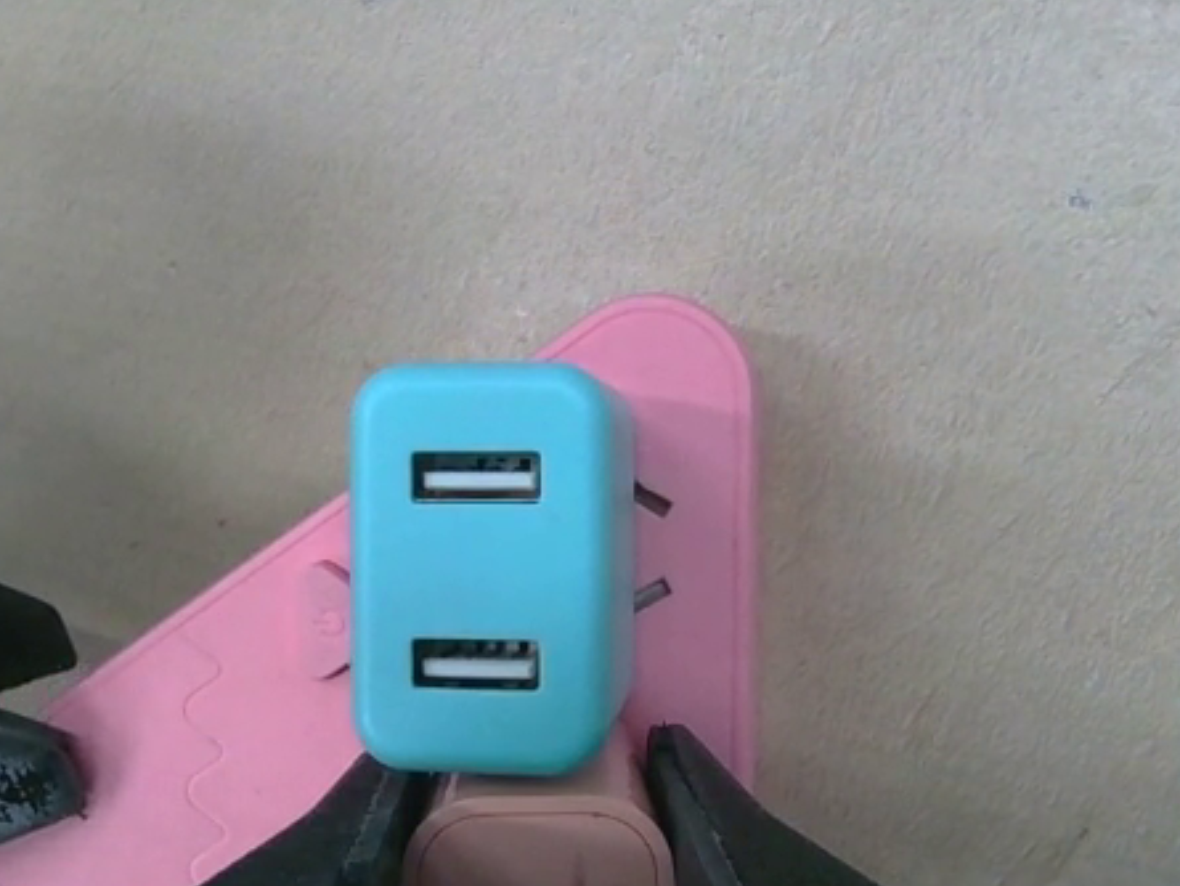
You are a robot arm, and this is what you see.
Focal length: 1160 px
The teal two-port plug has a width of 2.7 centimetres.
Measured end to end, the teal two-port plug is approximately 3.9 centimetres.
